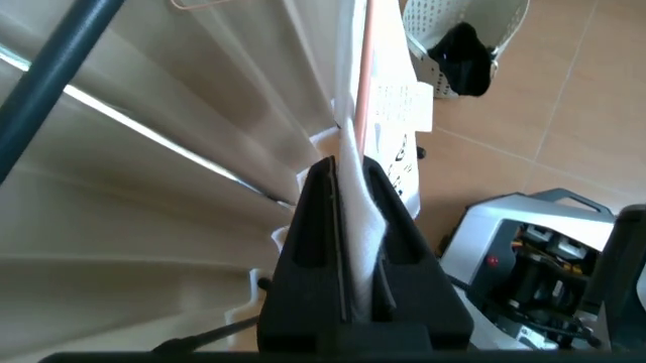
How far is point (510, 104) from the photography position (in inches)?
50.78

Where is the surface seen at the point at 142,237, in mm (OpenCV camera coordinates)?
(-347, 108, 643)

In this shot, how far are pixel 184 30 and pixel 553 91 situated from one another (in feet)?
4.491

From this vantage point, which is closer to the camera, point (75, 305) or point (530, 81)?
point (75, 305)

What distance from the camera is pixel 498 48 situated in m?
1.000

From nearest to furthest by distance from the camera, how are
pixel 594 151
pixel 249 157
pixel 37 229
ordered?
pixel 37 229 → pixel 249 157 → pixel 594 151

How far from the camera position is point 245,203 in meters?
0.971

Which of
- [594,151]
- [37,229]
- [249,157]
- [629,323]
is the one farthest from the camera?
[594,151]

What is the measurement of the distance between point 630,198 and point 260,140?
4.249 ft

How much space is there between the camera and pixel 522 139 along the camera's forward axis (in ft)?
4.110

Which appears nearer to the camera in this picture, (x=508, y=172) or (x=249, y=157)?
(x=249, y=157)

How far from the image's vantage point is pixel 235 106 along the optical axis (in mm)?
750

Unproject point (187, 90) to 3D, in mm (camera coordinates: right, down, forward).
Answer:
(-240, -171, 597)

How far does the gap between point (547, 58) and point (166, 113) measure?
1.451 m

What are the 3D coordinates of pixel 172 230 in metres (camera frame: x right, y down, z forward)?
(-0.327, 0.106, 0.727)

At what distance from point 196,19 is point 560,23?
1478 millimetres

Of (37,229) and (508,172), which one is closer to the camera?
(37,229)

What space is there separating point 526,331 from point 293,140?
0.955m

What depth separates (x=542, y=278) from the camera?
3.280 ft

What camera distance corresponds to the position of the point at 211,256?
895 mm

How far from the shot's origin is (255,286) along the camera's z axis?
133.4 centimetres

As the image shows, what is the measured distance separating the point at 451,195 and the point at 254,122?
32.48 inches

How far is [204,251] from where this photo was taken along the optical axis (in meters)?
0.859
